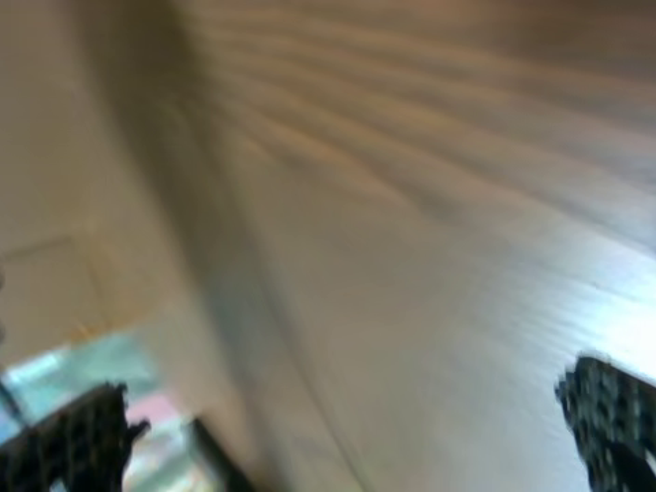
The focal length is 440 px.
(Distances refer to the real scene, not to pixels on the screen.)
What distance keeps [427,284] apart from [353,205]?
0.044 meters

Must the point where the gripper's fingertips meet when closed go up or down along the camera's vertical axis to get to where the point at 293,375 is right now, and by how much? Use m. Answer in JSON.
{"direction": "down", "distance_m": 0.048}

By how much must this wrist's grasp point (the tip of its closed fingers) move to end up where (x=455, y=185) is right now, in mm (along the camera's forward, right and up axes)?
(47, 41, 54)

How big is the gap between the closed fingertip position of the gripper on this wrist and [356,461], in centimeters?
19.0

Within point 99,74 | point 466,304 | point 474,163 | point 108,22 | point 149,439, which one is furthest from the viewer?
point 149,439

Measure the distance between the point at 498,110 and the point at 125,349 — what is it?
2.992 feet

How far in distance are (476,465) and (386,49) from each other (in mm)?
164

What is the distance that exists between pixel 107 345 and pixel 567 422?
2.999 feet

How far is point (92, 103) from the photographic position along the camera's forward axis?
0.417m

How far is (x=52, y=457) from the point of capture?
0.245 ft

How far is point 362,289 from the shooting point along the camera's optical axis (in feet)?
0.650

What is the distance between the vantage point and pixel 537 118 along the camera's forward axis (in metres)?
0.115

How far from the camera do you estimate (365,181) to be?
6.80 inches

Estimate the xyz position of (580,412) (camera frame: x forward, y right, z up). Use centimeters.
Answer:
(8.1, 4.7, -3.1)

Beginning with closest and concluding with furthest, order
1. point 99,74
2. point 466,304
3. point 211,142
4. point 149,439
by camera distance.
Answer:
point 466,304 < point 211,142 < point 99,74 < point 149,439

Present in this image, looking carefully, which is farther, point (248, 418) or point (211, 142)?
point (248, 418)

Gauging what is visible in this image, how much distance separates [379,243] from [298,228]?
55mm

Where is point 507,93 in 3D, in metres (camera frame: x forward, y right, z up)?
(0.119, 0.049, 0.041)

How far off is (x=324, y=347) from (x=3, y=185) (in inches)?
25.04

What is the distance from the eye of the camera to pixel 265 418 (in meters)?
0.353

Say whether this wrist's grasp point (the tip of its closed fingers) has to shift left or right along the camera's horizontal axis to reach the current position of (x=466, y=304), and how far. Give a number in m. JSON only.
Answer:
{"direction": "right", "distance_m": 0.049}

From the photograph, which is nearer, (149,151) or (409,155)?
(409,155)

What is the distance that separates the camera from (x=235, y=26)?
0.202m

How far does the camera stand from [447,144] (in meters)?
0.139

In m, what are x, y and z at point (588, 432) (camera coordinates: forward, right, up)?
(0.078, 0.046, -0.033)

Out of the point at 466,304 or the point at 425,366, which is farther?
the point at 425,366

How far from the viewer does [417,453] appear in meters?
0.210
